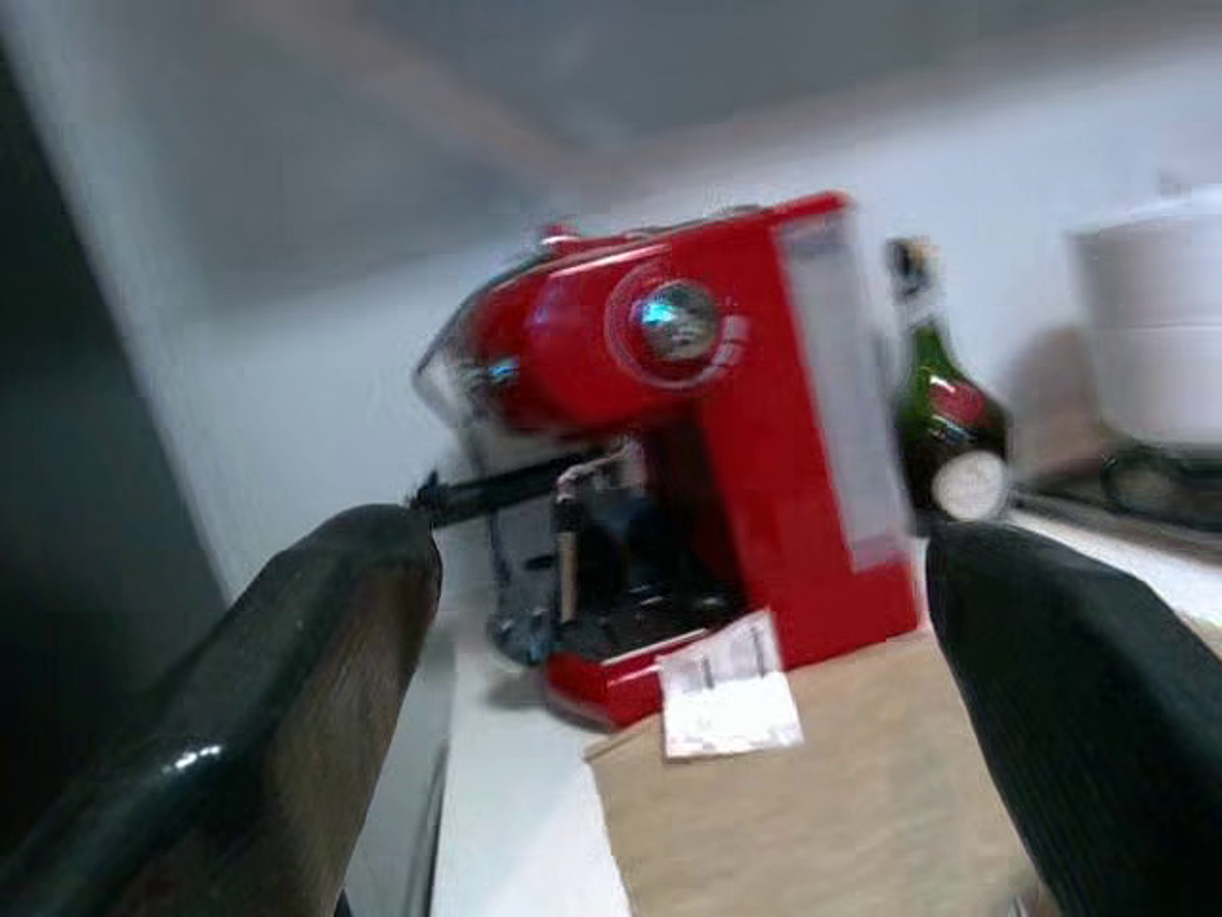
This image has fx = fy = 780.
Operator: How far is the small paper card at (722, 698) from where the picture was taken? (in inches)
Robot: Its depth is about 17.0 inches.
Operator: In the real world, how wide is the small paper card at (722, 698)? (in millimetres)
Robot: Maybe 70 millimetres.
